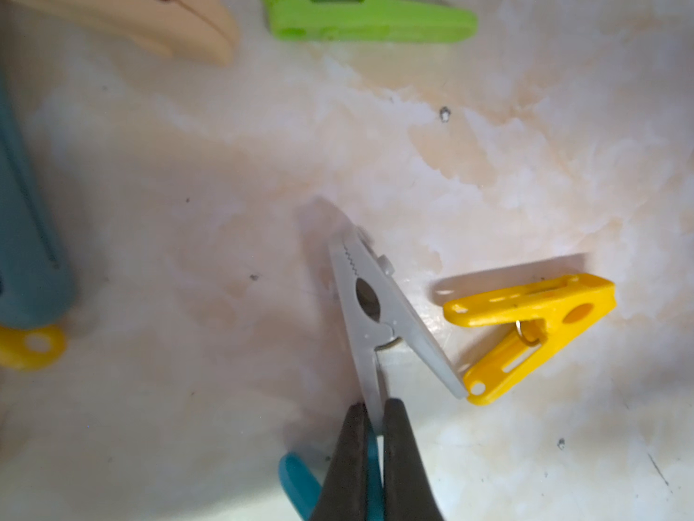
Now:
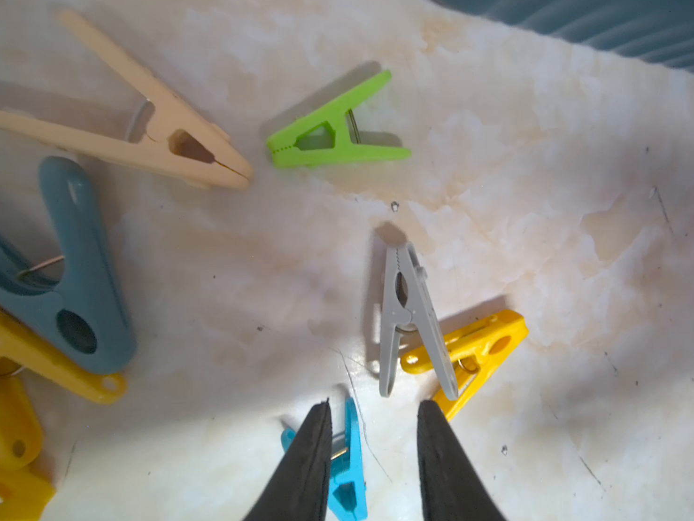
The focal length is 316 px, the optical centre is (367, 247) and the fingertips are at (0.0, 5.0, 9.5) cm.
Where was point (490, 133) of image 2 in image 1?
[584, 14]
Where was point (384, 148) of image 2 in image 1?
[438, 8]
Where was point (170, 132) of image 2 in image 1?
out of view
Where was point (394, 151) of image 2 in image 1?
[451, 16]
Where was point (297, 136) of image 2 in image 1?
out of view
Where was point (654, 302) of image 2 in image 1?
out of view
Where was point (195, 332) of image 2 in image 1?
[162, 277]
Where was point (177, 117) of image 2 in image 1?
out of view
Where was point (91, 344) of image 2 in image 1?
out of view
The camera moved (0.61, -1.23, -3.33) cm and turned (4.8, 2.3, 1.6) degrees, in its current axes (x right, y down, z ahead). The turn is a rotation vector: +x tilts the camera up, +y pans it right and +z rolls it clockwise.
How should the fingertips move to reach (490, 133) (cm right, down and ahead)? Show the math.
Same point in image 1: (584, 14)
Lens distortion: small
With the camera's turn undone = (584, 14) rotated by (-4.8, -2.3, -1.6) degrees = (549, 52)
Shift in y = 52 - 133 = -81 px
Pixels from centre = 52 - 247 = -195 px
Depth = (focal length × move down - pixels from centre × move ahead) / shift = (316 × (-1.23) - (-195) × (-3.33)) / (-81) = (-388.68 - 649.35) / (-81) = -1038.03 / (-81) = 12.8 cm
Right of the camera ≈ 5.0 cm
Down from the camera ≈ -4.3 cm
From the fingertips = (right, down, depth) - fingertips = (5.0, -4.3, 12.8) - (0.0, 5.0, 9.5) = (5.0, -9.3, 3.3) cm
Between the fingers? no
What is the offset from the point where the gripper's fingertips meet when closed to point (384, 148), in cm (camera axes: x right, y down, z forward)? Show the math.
Same point in image 1: (438, 8)
Lens distortion: small
With the camera's turn undone = (438, 8) rotated by (-4.8, -2.3, -1.6) degrees = (415, 47)
Shift in y = 47 - 148 = -101 px
Pixels from centre = 47 - 247 = -200 px
Depth = (focal length × move down - pixels from centre × move ahead) / shift = (316 × (-1.23) - (-200) × (-3.33)) / (-101) = (-388.68 - 666) / (-101) = -1054.68 / (-101) = 10.4 cm
Right of the camera ≈ 0.5 cm
Down from the camera ≈ -3.1 cm
From the fingertips = (right, down, depth) - fingertips = (0.5, -3.1, 10.4) - (0.0, 5.0, 9.5) = (0.5, -8.1, 0.9) cm
Between the fingers? no
